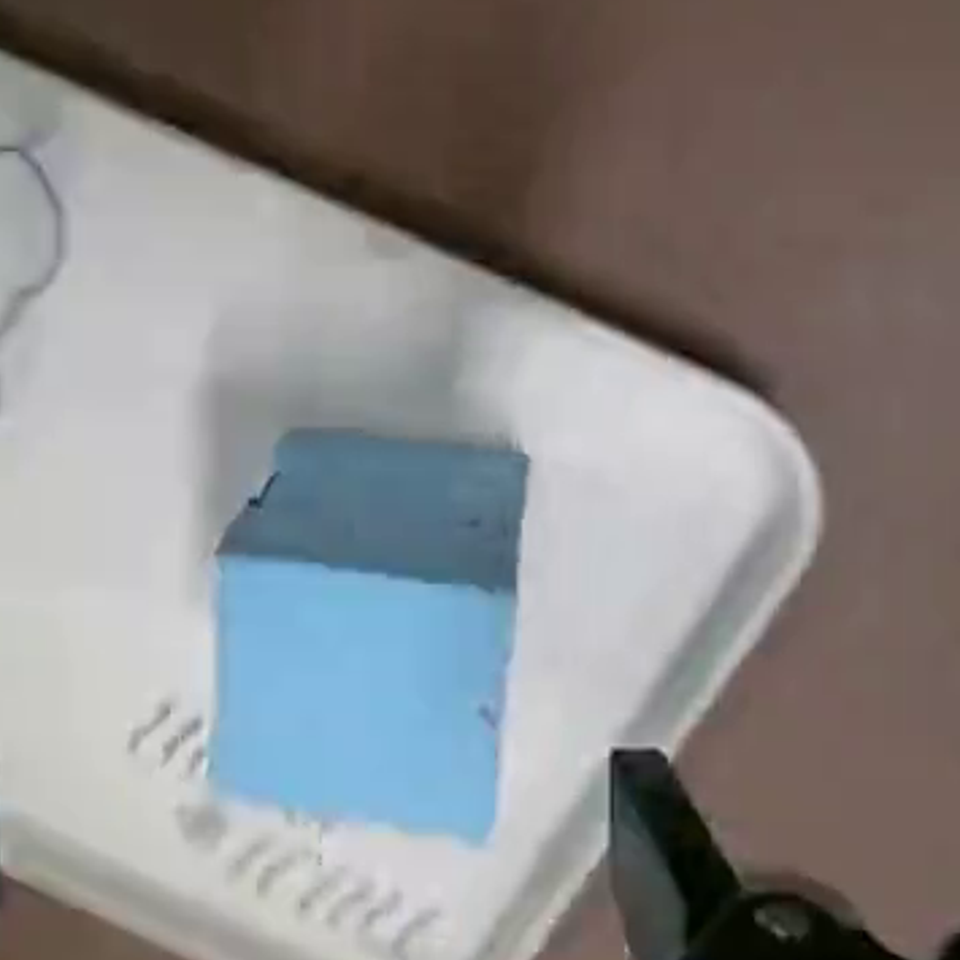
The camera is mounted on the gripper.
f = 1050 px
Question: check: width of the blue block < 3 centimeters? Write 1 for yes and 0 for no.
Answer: 0

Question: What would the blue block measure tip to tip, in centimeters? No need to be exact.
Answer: The estimated length of the blue block is 9 centimeters.

